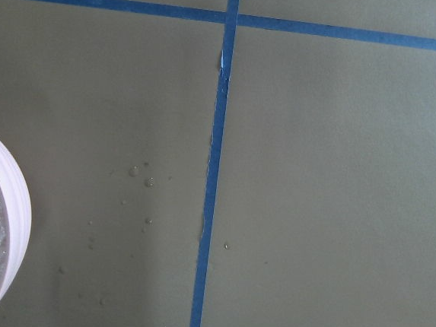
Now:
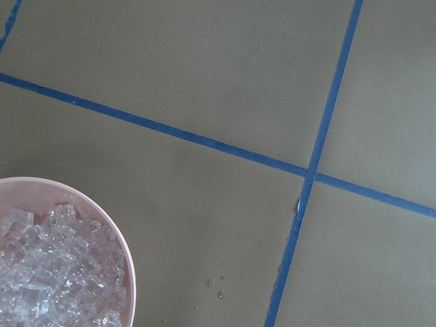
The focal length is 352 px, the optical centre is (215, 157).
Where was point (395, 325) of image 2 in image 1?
[352, 178]
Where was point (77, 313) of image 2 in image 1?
out of view
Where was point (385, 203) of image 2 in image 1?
[328, 37]
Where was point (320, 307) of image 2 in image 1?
[264, 174]
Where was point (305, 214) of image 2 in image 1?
[231, 70]
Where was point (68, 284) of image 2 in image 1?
out of view
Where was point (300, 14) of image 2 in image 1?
out of view
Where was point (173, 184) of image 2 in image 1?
[62, 64]
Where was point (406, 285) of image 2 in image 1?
[361, 131]
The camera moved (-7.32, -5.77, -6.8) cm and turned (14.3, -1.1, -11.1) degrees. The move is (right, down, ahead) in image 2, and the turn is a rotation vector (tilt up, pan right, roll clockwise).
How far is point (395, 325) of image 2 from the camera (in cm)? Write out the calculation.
Same point in image 1: (352, 178)
Lens distortion: small
Without the rotation = (352, 178) rotated by (-14.3, 1.1, 11.1) degrees = (352, 299)
Shift in x = 352 - 395 = -43 px
Pixels from centre = 352 - 215 = 137 px
Depth = (focal length × move right - pixels from centre × move ahead) / shift = (352 × (-7.32) - 137 × (-6.8)) / (-43) = (-2576.64 - (-931.6)) / (-43) = -1645.04 / (-43) = 38.3 cm
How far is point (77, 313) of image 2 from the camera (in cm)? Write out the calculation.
Same point in image 1: out of view, so can't triangulate
Depth ≈ 32.9 cm
